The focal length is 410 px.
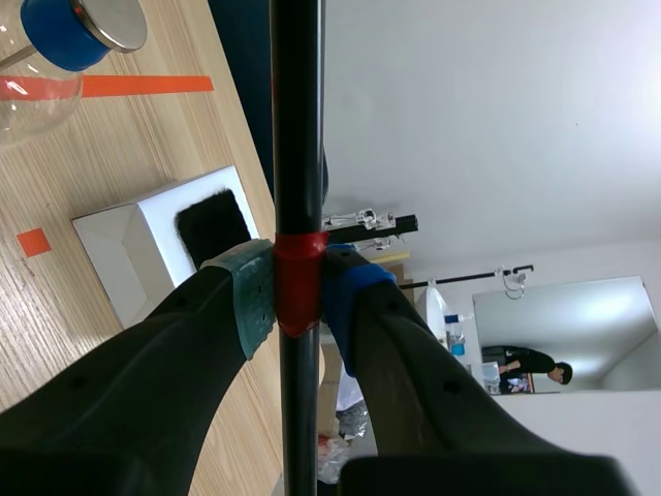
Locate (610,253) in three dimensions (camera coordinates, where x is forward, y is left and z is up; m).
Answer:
(2.104, -1.442, -0.041)

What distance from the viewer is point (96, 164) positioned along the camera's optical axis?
0.37 metres

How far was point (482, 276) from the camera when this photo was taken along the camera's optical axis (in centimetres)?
227.4

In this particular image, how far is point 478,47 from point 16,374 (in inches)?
56.34

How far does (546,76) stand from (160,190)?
1412mm

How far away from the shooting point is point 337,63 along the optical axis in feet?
4.62

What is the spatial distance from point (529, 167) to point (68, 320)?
1753mm

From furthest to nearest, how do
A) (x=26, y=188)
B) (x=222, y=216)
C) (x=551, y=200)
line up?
(x=551, y=200) → (x=222, y=216) → (x=26, y=188)

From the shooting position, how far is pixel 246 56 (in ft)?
2.19

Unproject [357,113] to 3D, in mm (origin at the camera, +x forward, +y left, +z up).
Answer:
(1571, -80, 516)

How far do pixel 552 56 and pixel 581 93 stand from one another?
199 mm

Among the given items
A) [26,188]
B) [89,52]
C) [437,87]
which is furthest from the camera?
[437,87]

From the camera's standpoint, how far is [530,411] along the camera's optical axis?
217.7 centimetres

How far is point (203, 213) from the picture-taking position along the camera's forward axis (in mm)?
384

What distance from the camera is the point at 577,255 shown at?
7.070 feet

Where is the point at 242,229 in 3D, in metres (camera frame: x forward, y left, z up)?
(0.441, 0.103, 0.017)

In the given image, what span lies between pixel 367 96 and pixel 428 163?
0.41 metres

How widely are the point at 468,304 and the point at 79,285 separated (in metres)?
2.40

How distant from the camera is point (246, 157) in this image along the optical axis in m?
0.61

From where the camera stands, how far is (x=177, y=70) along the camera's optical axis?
49.2cm

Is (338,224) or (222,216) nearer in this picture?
(222,216)

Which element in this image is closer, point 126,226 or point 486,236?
point 126,226

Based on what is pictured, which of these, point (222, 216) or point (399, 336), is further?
point (222, 216)
